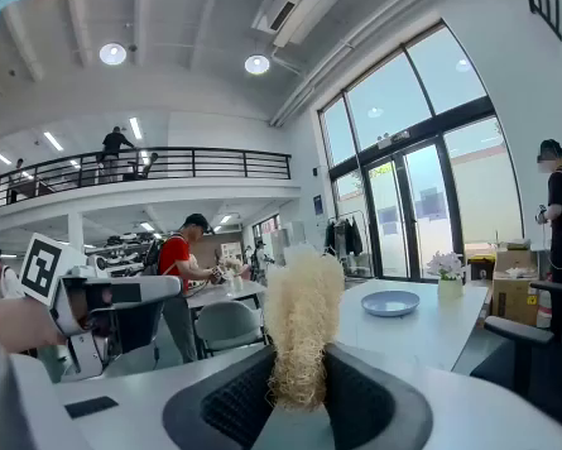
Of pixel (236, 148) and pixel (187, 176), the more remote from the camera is pixel (236, 148).
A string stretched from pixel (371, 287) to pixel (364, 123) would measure 3.92 meters.
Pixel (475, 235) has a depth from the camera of 1.96 meters.
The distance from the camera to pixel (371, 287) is 1.02 meters.
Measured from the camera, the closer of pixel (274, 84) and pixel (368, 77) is pixel (368, 77).
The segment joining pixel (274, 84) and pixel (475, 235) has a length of 6.09 meters.
